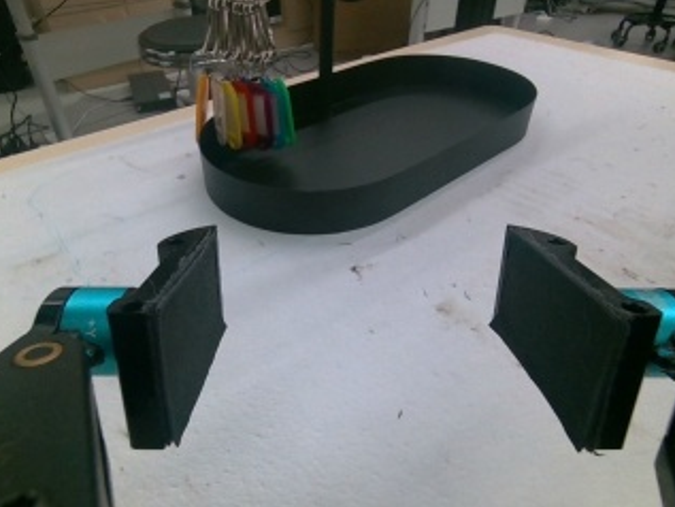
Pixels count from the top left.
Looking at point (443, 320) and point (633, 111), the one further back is point (633, 111).
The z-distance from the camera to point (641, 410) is 0.18 m.
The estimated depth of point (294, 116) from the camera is 0.39 m.
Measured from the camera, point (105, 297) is 0.08 m away.
